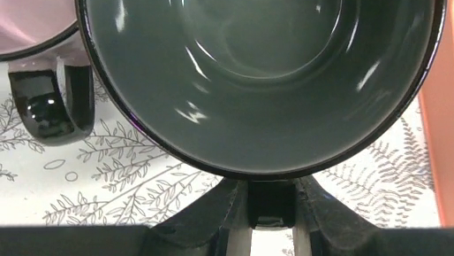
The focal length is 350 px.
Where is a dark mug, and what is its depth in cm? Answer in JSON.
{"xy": [261, 39], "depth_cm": 13.0}
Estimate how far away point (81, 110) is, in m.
0.155
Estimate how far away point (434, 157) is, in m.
0.263
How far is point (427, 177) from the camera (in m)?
0.271
